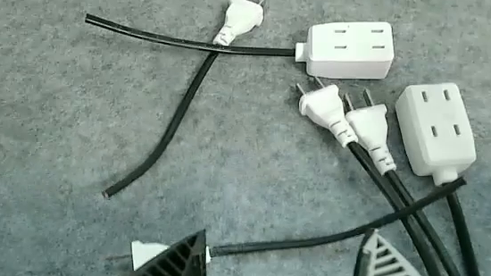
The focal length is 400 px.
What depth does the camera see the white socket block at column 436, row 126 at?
The camera is 22.0 cm from the white socket block at column 436, row 126.
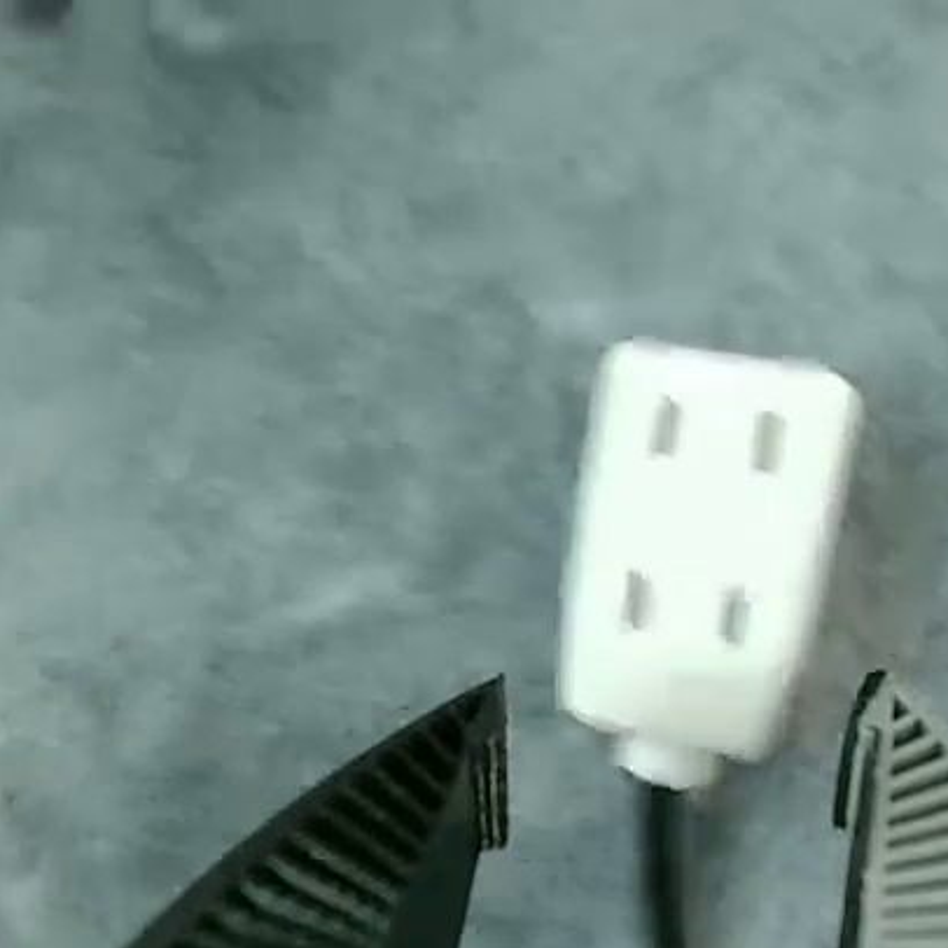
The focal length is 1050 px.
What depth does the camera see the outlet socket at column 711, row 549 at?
The camera is 12.5 cm from the outlet socket at column 711, row 549.
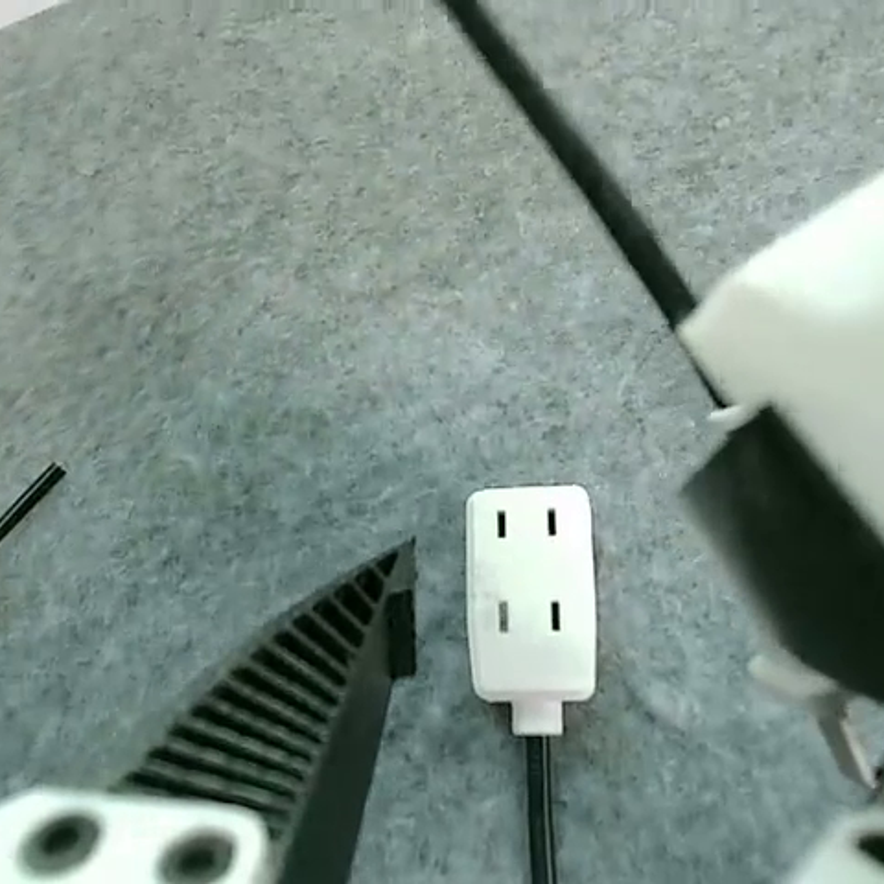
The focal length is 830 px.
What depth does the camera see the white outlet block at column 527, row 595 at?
The camera is 18.9 cm from the white outlet block at column 527, row 595.
